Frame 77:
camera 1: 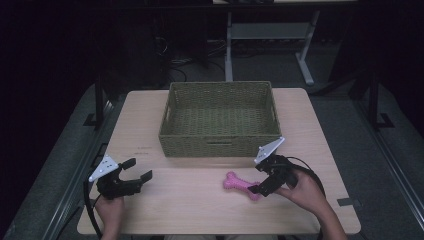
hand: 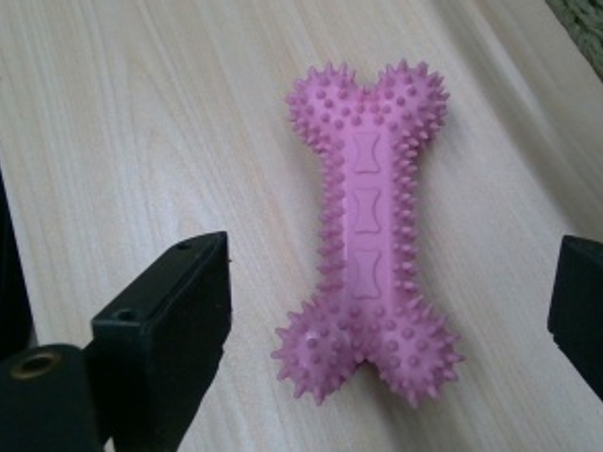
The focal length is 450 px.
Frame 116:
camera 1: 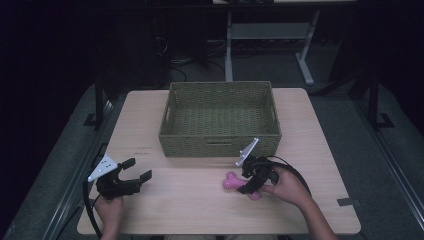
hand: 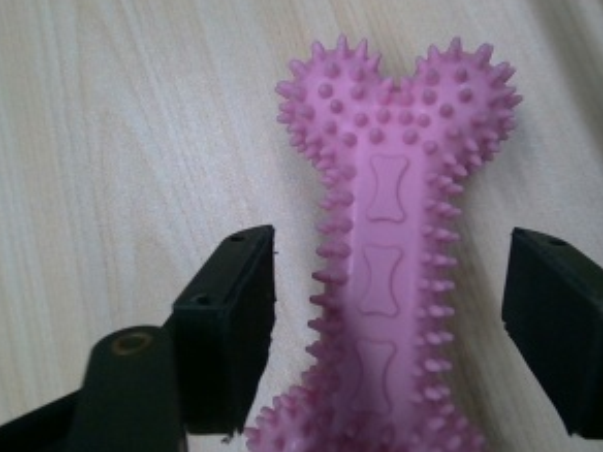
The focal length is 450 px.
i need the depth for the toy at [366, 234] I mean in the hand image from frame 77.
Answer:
5.6 inches.
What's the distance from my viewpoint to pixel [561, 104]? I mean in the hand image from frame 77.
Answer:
6.6 inches.
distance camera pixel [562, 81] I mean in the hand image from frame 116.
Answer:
4.7 inches.
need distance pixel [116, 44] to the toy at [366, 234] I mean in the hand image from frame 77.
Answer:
6.2 inches.
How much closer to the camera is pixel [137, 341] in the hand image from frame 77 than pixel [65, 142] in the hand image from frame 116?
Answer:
3.4 inches.
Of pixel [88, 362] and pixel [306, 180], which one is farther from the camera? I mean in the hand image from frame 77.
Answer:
Pixel [306, 180].
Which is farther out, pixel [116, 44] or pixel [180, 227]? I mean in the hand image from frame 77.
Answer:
Pixel [116, 44].
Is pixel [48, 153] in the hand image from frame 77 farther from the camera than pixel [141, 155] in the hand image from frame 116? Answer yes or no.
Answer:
Yes.
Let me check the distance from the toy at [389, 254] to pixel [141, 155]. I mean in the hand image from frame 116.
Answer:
3.5 inches.
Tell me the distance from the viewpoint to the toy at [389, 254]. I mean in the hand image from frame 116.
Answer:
3.8 inches.
